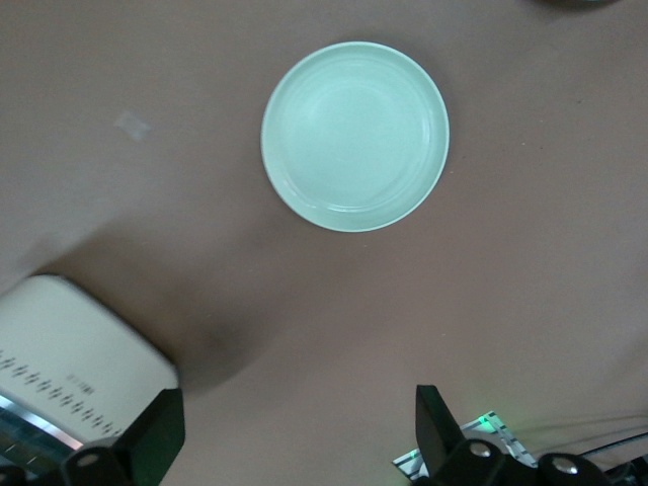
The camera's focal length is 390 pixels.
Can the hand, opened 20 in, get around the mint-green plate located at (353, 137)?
yep
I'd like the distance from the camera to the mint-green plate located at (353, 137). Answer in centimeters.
approx. 43 cm
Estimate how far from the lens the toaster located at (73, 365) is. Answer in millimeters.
approx. 432 mm
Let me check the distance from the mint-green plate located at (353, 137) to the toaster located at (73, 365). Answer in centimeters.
approx. 40 cm
